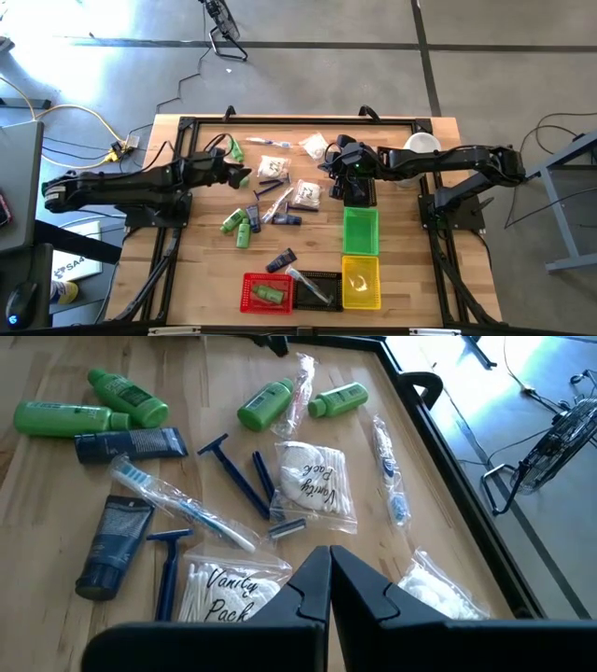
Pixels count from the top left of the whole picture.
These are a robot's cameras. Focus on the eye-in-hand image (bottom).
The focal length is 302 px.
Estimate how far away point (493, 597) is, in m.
0.335
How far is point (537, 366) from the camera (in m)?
2.860
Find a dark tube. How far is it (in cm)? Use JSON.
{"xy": [115, 543], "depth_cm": 25.3}
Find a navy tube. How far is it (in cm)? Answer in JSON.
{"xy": [131, 444], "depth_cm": 31.2}
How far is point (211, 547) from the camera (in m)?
0.289
